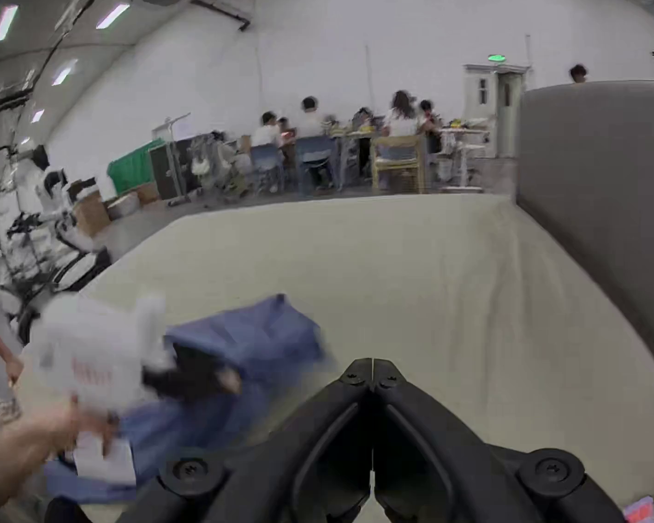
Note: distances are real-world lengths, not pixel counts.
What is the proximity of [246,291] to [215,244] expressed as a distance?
46.4 cm

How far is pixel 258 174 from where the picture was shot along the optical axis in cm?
372.7

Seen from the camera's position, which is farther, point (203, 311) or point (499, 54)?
point (499, 54)

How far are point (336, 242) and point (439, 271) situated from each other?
367 mm

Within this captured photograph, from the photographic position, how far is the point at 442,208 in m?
1.009

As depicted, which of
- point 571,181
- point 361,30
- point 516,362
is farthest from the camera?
point 361,30

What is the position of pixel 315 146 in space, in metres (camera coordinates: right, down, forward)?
(-0.169, -1.330, 2.895)

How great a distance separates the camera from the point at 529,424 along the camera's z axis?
0.810 feet

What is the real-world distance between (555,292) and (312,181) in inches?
142.03

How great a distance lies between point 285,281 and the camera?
70.5cm

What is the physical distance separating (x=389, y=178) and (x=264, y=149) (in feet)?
5.823

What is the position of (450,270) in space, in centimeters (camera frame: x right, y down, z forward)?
(30.9, 2.3, 61.2)

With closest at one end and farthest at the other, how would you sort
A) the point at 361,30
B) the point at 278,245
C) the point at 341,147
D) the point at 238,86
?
the point at 278,245
the point at 341,147
the point at 361,30
the point at 238,86

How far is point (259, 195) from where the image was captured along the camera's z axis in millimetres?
4007

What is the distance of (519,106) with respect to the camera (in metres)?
0.774

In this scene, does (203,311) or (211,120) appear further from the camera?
(211,120)

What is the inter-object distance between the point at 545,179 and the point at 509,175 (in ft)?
12.367

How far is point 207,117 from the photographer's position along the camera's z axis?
591.5 cm

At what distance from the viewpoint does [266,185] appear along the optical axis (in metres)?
3.975

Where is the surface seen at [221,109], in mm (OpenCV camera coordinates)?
(-2853, -3802, 5725)

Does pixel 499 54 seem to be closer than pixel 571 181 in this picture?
No

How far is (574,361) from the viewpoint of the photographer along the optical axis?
0.293 m

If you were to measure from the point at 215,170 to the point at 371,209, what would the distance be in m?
3.305
